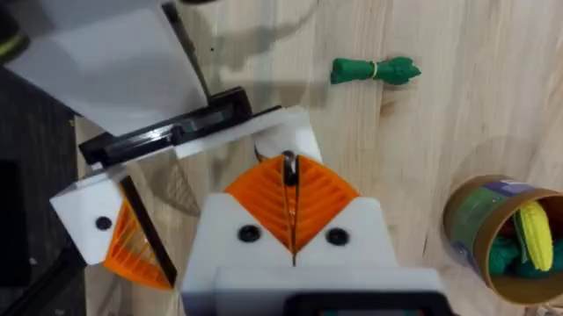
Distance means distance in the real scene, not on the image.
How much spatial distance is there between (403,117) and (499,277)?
237 mm

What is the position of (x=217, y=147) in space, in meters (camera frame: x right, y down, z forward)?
(-0.081, -0.007, 0.388)

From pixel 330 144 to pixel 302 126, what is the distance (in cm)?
20.0

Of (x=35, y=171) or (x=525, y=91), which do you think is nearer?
(x=525, y=91)

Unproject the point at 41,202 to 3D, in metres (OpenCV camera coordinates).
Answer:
(-0.962, 0.195, 1.271)

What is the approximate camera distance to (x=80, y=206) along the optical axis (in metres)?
0.204

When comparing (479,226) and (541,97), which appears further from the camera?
(541,97)

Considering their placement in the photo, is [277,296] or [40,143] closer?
[277,296]

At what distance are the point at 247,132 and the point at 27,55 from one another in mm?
111

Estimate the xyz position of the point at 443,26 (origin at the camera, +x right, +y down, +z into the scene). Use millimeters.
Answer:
(195, -156, 394)

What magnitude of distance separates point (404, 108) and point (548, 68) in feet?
0.670

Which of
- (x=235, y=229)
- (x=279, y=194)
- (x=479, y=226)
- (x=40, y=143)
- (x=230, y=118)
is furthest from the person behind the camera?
(x=40, y=143)

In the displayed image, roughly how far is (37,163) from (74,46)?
4.705 feet

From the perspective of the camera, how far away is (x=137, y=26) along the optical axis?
11.8 centimetres

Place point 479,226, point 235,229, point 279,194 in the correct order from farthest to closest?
point 479,226, point 279,194, point 235,229

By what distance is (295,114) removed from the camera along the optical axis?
20.7 cm

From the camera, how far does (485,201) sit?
38.3cm

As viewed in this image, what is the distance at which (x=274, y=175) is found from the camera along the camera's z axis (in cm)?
17.8

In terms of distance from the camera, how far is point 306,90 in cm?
38.7

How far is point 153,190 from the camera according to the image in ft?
1.278

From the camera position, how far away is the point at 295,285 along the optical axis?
97mm

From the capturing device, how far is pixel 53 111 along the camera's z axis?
120.4cm

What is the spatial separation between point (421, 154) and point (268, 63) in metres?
0.230
